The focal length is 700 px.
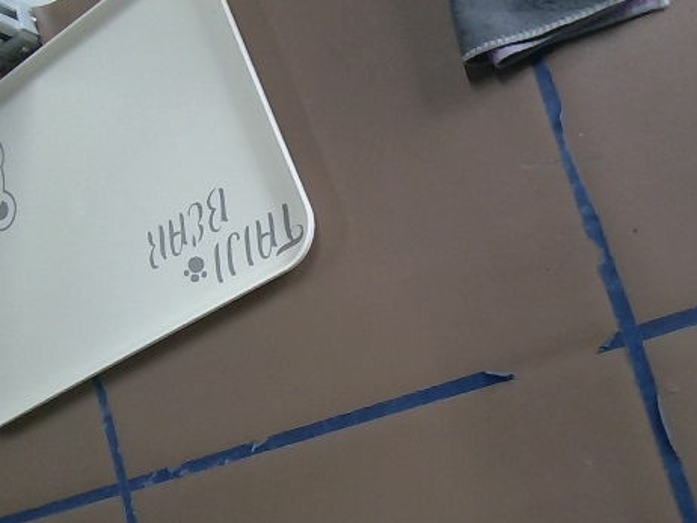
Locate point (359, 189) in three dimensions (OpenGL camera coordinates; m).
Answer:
(0.008, 0.050, -0.481)

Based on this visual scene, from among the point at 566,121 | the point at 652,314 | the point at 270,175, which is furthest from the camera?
the point at 270,175

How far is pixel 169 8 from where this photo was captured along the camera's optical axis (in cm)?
55.9

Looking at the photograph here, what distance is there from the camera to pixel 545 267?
42.3cm

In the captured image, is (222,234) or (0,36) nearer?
(222,234)

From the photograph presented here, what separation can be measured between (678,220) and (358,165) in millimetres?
208

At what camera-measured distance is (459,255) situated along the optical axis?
1.466ft

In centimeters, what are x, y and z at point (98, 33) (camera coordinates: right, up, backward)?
(-20.2, 18.4, -58.8)

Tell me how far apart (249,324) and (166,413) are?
0.10 m

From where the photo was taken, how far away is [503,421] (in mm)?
426

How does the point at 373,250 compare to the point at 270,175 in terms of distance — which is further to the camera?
the point at 270,175

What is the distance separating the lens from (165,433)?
1.757ft

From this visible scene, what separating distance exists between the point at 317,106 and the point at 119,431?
29.5 centimetres

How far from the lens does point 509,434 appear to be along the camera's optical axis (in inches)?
16.70

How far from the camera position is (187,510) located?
1.711 feet

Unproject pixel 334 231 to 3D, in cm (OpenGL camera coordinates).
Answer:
(-1.0, 2.1, -48.8)

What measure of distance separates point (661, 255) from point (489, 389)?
0.428ft

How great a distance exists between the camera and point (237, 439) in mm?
508

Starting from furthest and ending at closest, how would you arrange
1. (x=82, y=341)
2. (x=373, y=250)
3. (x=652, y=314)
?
(x=82, y=341) > (x=373, y=250) > (x=652, y=314)

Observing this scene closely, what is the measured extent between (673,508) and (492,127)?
25.3 centimetres

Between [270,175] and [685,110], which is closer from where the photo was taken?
[685,110]

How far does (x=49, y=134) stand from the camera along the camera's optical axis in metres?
0.60

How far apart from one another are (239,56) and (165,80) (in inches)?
2.70
